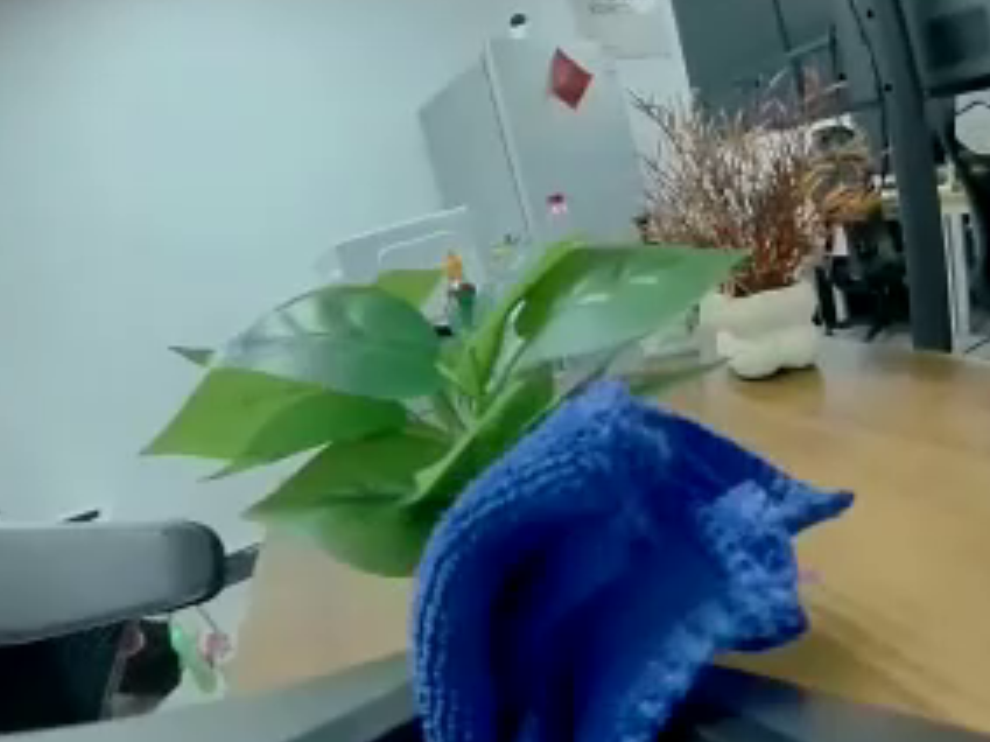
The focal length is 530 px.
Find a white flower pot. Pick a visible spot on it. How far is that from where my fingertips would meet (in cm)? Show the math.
Where the fingertips would meet: pixel (537, 640), depth ~ 10.7 cm
White flower pot: pixel (764, 337), depth ~ 47.9 cm
Forward = object depth - fingertip depth = 47.9 - 10.7 = 37.2 cm
Right of the fingertips ~ 19.0 cm
Down from the fingertips ~ -10.5 cm
Distance = sqrt(forward**2 + right**2 + down**2) = sqrt(37.2**2 + 19.0**2 + (-10.5)**2) = 43.1 cm
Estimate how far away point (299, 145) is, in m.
1.684
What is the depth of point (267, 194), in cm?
167.3
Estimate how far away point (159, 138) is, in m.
1.479
